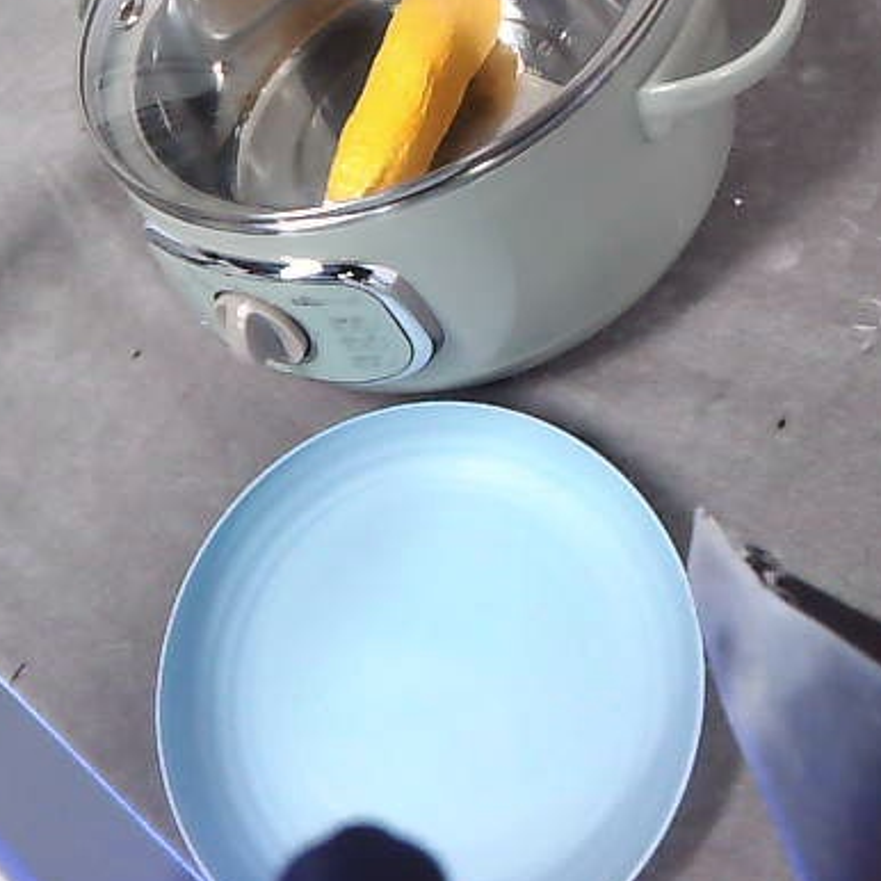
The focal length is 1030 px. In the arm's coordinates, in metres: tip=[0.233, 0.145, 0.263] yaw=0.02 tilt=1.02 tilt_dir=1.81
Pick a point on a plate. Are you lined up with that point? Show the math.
Plate: at (432, 637)
Where the gripper would land if lowered vertically: (591, 868)
Offset right in the image ≈ -0.049 m
Offset up in the image ≈ 0.080 m
Image right, in the arm's axes = (cos(yaw), sin(yaw)) = (cos(0.02), sin(0.02)) = (1.000, 0.020)
Image up, in the arm's axes = (-sin(yaw), cos(yaw)) = (-0.020, 1.000)
Move = offset right × image right + offset up × image up = -0.049 × (1.000, 0.020) + 0.080 × (-0.020, 1.000) = (-0.051, 0.079) m
Target = tip + move = (0.233, 0.145) + (-0.051, 0.079) = (0.182, 0.224) m
Length of the move = √((-0.051)² + 0.079²) = 0.094 m
Lined up (within 0.02 m)? 0.094 ≥ 0.02, so no
